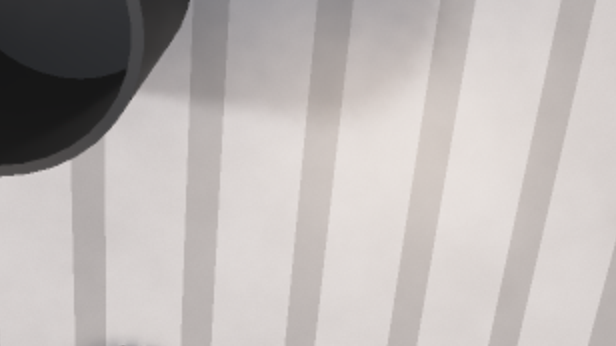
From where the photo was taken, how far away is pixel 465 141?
28.7 centimetres

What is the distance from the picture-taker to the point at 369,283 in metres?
0.31

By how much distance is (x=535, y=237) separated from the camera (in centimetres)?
30.2

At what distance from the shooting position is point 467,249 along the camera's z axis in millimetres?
305

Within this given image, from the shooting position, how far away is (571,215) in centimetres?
29.8

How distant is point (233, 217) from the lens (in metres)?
0.30

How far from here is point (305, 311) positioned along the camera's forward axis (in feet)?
1.04

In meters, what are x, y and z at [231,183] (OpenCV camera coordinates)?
(-0.028, 0.004, 0.295)

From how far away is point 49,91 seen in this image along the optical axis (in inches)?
10.31

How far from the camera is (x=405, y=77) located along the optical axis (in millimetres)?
278

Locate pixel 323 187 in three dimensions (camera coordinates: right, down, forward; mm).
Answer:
(6, 5, 295)
